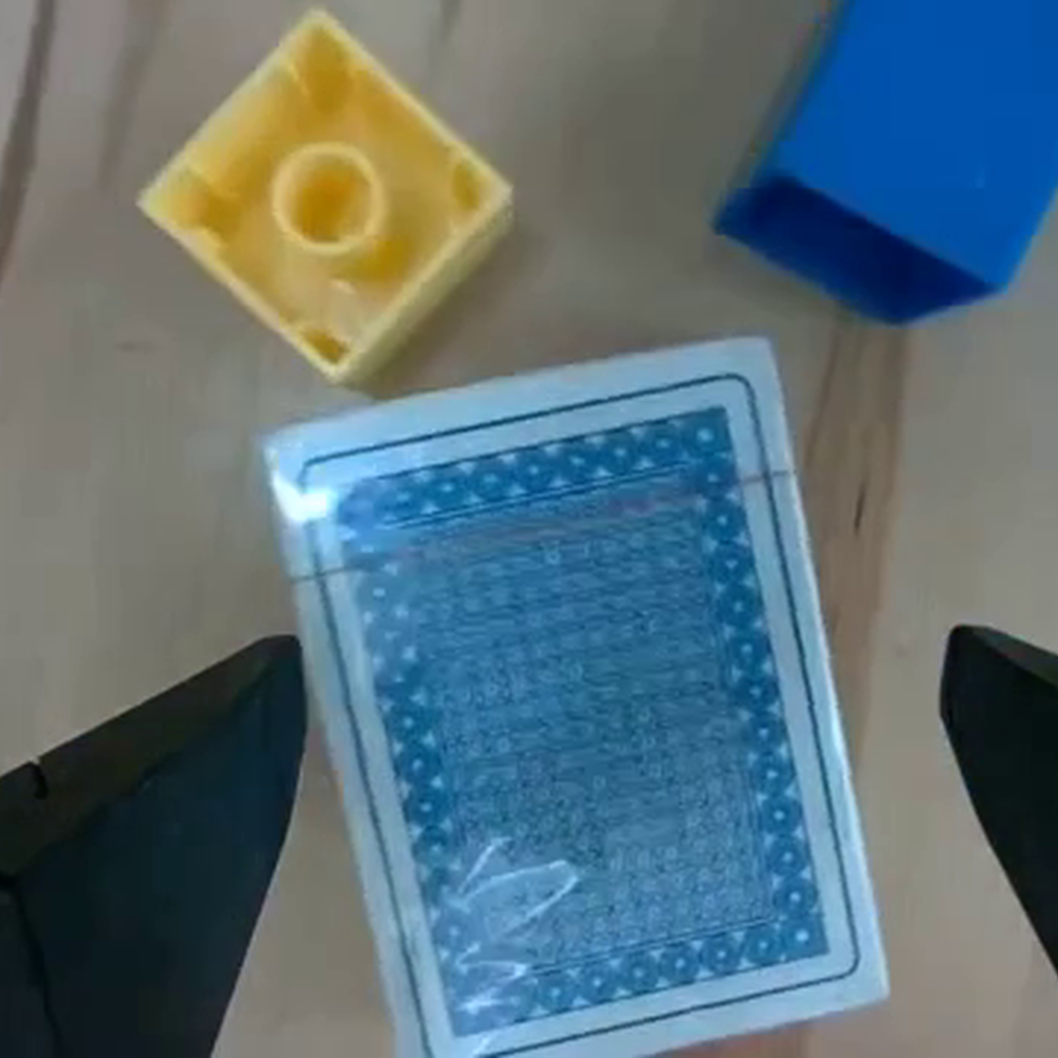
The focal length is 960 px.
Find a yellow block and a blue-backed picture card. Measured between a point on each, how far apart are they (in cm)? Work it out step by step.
Yellow block: at (327, 192), depth ≈ 11.6 cm
Blue-backed picture card: at (562, 692), depth ≈ 11.5 cm
Gap across the image ≈ 6.7 cm
Depth gap = 11.6 - 11.5 = 0.1 cm
Straight-line distance = √(gap across the image² + depth gap²) = √(6.7² + 0.1²) = 6.7 cm
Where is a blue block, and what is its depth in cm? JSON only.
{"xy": [947, 148], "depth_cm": 11.1}
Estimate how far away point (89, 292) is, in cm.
13.7
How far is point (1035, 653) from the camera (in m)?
0.097
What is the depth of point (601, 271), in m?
0.141
